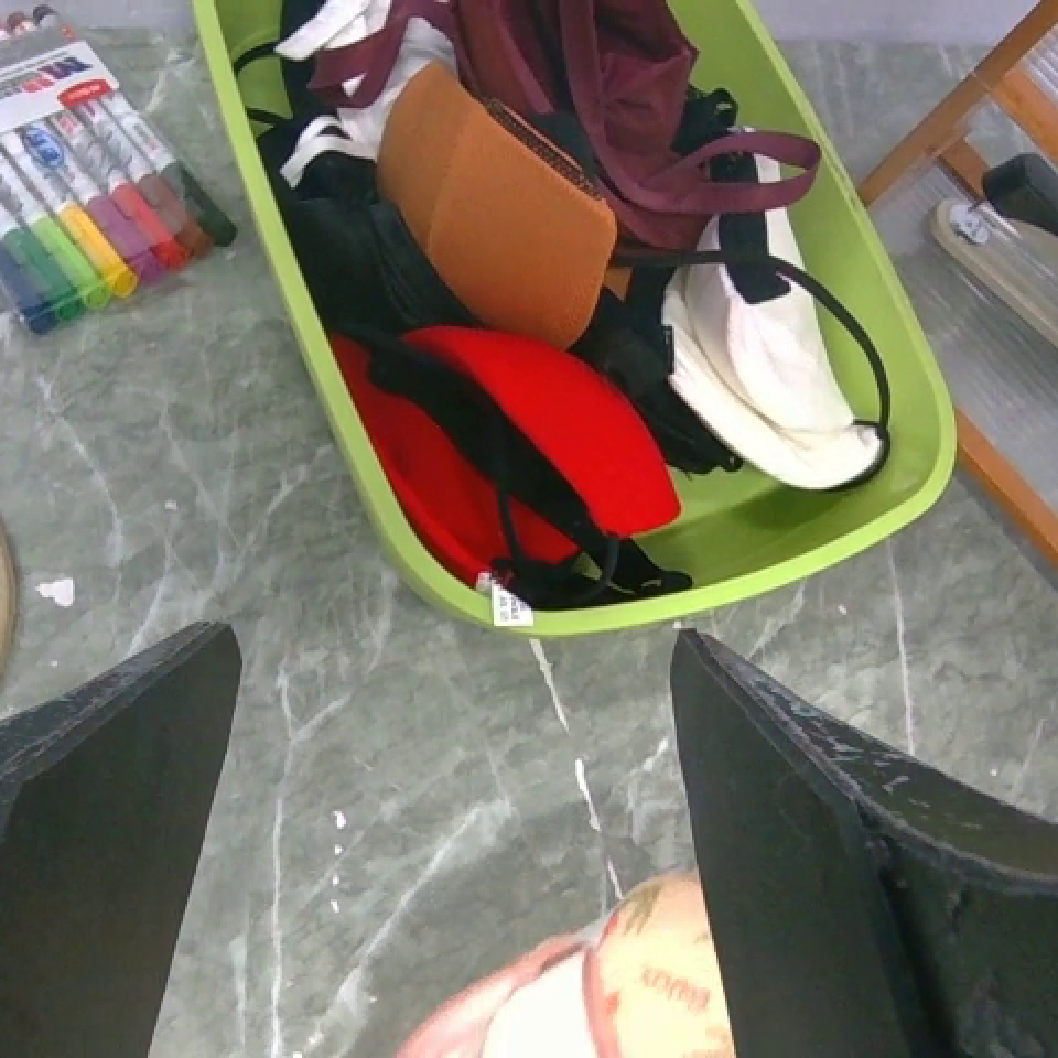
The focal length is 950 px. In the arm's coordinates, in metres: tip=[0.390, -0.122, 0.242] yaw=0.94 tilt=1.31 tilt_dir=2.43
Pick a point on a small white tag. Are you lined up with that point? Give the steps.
Small white tag: at (510, 607)
Spot straight below the gripper: (284, 816)
Offset right in the picture ~ 0.059 m
Offset up in the picture ~ 0.062 m
Picture right, in the arm's axes = (cos(yaw), sin(yaw)) = (cos(0.94), sin(0.94)) = (0.590, 0.808)
Picture up, in the arm's axes = (-sin(yaw), cos(yaw)) = (-0.808, 0.590)
Move = offset right * picture right + offset up * picture up = 0.059 * (0.590, 0.808) + 0.062 * (-0.808, 0.590) = (-0.015, 0.084) m
Target = tip + move = (0.390, -0.122) + (-0.015, 0.084) = (0.375, -0.038) m
Distance to move = sqrt((-0.015)**2 + 0.084**2) = 0.085 m
Lined up (within 0.02 m)? 0.085 >= 0.02, so no
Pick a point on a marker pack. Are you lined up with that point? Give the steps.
Marker pack: at (69, 197)
Spot straight below the gripper: (284, 816)
Offset right in the picture ~ -0.117 m
Offset up in the picture ~ 0.244 m
Picture right, in the arm's axes = (cos(yaw), sin(yaw)) = (cos(0.94), sin(0.94)) = (0.590, 0.808)
Picture up, in the arm's axes = (-sin(yaw), cos(yaw)) = (-0.808, 0.590)
Move = offset right * picture right + offset up * picture up = -0.117 * (0.590, 0.808) + 0.244 * (-0.808, 0.590) = (-0.266, 0.049) m
Target = tip + move = (0.390, -0.122) + (-0.266, 0.049) = (0.124, -0.073) m
Distance to move = sqrt((-0.266)**2 + 0.049**2) = 0.270 m
Lined up (within 0.02 m)? 0.270 >= 0.02, so no
